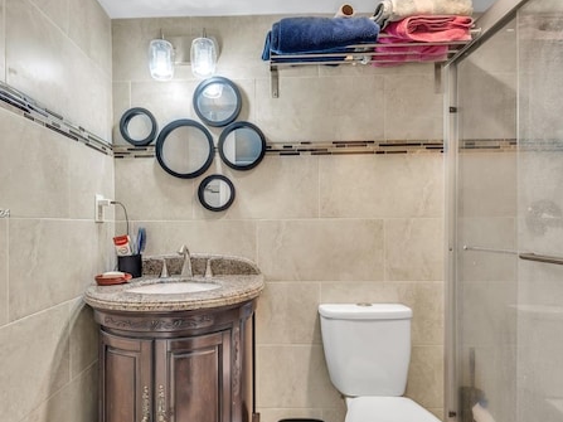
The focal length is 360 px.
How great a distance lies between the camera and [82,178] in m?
1.35

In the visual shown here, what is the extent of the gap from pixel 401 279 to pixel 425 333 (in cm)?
29

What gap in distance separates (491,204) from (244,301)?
1.09 metres

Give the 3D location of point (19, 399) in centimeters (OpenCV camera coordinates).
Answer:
(-74, 53, 95)

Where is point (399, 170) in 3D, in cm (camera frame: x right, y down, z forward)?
(56, -19, 179)

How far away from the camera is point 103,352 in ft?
4.01

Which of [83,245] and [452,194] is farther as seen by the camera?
[452,194]

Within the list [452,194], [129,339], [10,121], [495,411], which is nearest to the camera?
[10,121]

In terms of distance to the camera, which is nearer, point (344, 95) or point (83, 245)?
point (83, 245)

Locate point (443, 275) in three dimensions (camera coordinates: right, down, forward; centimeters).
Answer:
(77, 31, 180)

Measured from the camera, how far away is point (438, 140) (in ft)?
5.92

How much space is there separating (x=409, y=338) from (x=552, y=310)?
1.84 ft

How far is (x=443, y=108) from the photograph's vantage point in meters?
1.81

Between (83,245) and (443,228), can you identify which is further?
(443,228)

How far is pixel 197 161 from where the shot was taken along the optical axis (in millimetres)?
1702

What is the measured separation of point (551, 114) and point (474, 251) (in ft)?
2.16

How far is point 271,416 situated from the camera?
5.66 ft

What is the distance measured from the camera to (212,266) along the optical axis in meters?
1.70

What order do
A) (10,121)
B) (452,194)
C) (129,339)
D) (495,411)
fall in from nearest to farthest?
(10,121) < (129,339) < (495,411) < (452,194)

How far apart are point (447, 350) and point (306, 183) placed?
105 cm

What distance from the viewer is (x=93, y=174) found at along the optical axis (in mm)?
1449

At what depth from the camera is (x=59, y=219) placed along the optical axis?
1.17 meters

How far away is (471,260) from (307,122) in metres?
0.97
